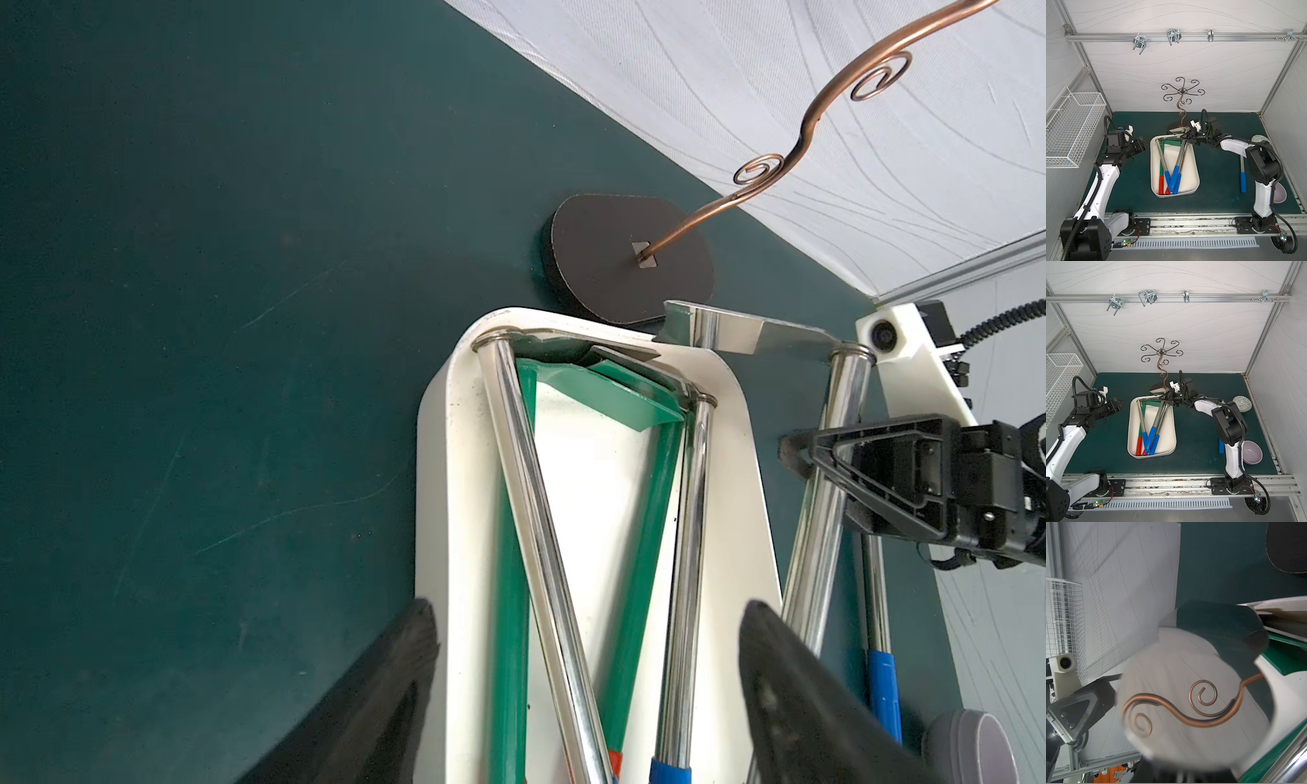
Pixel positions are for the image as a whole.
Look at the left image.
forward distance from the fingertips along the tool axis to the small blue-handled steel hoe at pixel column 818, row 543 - 111 millimeters
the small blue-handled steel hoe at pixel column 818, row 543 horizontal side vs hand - Right
